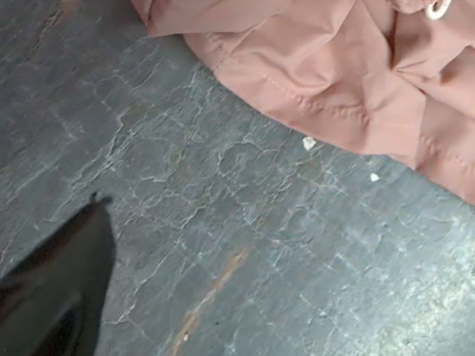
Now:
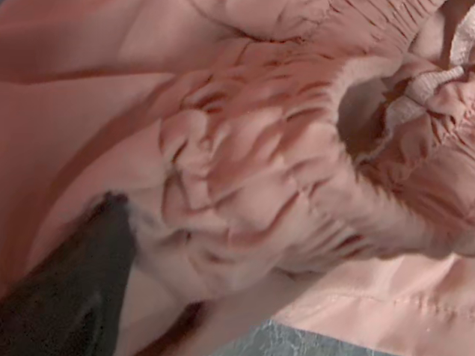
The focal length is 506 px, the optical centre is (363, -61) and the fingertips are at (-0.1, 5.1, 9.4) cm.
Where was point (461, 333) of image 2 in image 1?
[323, 119]
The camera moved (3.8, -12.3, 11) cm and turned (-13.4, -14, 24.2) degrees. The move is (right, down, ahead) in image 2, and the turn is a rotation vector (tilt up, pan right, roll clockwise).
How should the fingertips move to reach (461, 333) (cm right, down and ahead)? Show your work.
In image 1: (323, 119)
Lens distortion: small
Without the rotation = (323, 119) rotated by (13.4, 14, -24.2) degrees = (495, -26)
Shift in y = -26 - 333 = -359 px
Pixels from centre = -26 - (-61) = 35 px
Depth = (focal length · move down - pixels from centre · move ahead) / shift = (506 · (-12.3) - 35 · 11) / (-359) = (-6223.8 - 385) / (-359) = -6608.8 / (-359) = 18.4 cm
Right of the camera ≈ 3.6 cm
Down from the camera ≈ 13.5 cm
From the fingertips = (right, down, depth) - fingertips = (3.6, 13.5, 18.4) - (-0.1, 5.1, 9.4) = (3.7, 8.4, 9.0) cm
Between the fingers? no
